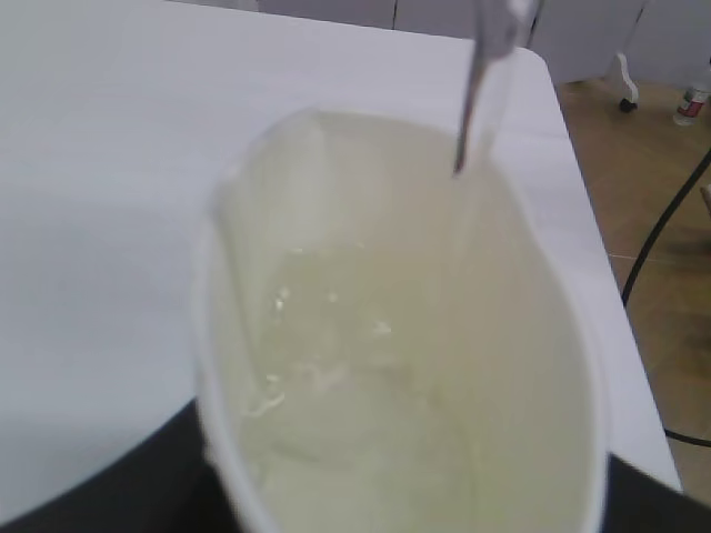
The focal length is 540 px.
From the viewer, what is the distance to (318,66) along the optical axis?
1.339 feet

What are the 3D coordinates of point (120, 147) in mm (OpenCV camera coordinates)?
(-136, -59, 319)

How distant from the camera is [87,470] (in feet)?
0.621

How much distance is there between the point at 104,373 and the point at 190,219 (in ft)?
0.304

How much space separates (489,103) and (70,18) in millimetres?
325

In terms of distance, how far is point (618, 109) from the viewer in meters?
1.782

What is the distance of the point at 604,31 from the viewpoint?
1682 millimetres

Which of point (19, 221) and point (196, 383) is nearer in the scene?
point (196, 383)

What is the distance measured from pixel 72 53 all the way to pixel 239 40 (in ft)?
0.386

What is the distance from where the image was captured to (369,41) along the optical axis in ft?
1.455

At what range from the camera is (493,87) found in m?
0.401

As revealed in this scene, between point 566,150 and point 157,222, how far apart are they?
0.254m

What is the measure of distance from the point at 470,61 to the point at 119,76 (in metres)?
0.254

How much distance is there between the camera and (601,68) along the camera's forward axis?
1781 mm

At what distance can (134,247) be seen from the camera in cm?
26.4

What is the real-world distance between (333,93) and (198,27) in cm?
13.8

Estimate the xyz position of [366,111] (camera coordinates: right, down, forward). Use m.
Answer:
(0.007, -0.090, 0.360)

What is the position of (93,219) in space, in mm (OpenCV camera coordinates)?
(-131, -14, 275)

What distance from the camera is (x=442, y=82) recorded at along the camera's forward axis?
40.6 cm

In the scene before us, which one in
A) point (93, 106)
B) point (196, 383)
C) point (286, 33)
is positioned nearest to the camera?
point (196, 383)

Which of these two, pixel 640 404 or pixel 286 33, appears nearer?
pixel 640 404

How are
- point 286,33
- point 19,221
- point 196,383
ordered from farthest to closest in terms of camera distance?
1. point 286,33
2. point 19,221
3. point 196,383

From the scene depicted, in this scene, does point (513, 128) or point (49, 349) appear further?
point (513, 128)
